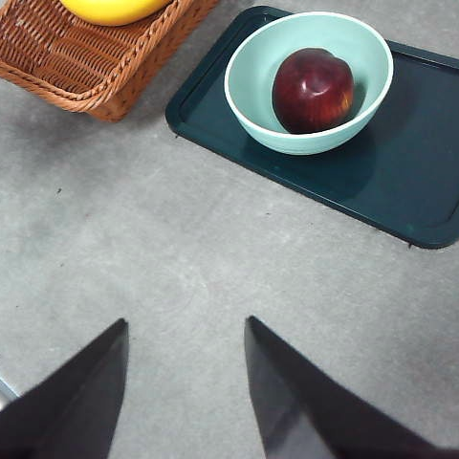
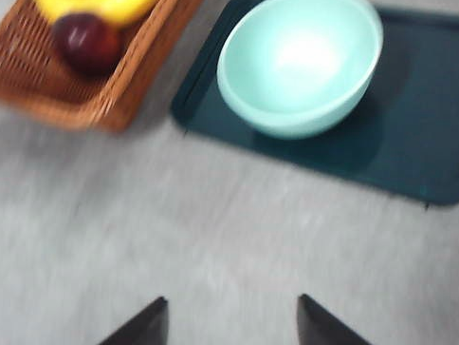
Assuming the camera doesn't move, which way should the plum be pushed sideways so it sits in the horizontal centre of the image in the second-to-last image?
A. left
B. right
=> A
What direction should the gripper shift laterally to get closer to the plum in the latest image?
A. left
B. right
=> A
